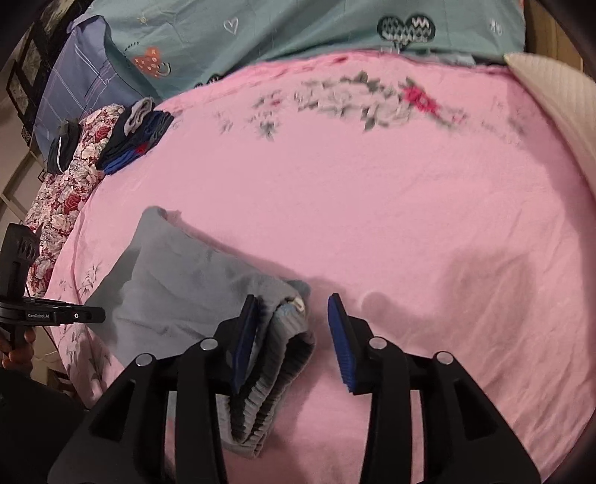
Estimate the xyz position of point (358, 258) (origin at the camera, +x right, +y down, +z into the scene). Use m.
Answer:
(0.049, 0.011, 0.174)

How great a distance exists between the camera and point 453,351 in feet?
0.376

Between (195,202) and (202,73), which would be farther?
(202,73)

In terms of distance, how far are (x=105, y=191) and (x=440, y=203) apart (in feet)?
2.423

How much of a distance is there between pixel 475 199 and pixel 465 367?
15.5 cm

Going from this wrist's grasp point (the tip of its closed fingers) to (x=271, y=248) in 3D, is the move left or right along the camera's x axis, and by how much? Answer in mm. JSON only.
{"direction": "left", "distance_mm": 22}

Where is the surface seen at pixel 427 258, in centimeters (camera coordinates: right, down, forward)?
(10.2, 1.2, 15.7)

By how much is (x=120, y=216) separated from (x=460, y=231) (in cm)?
51.7

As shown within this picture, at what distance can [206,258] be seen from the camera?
0.604 ft

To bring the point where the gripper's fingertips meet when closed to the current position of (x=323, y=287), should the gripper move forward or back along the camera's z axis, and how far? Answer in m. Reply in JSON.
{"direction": "forward", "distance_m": 0.039}

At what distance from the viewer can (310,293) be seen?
0.164 m

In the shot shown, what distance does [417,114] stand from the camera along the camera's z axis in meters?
0.250

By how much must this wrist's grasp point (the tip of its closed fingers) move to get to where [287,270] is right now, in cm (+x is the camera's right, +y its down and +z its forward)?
(-0.7, -1.5, 5.5)

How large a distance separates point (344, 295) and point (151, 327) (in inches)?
6.75

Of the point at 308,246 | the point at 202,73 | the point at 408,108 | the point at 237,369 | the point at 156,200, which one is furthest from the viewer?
the point at 202,73

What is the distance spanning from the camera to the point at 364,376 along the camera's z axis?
0.064 meters

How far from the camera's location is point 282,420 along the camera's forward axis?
4.77 inches

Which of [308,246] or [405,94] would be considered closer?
[308,246]

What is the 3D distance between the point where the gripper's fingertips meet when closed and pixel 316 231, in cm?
8.6

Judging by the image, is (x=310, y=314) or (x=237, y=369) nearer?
(x=237, y=369)

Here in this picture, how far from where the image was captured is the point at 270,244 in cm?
20.4

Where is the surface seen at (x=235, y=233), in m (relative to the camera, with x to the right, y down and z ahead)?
(-0.059, -0.010, 0.223)

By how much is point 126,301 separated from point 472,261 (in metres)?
0.330

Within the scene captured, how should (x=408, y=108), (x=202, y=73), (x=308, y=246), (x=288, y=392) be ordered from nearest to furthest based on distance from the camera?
(x=288, y=392) → (x=308, y=246) → (x=408, y=108) → (x=202, y=73)

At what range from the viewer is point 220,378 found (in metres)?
0.063

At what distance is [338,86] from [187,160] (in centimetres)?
29.3

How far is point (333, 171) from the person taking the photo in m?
0.232
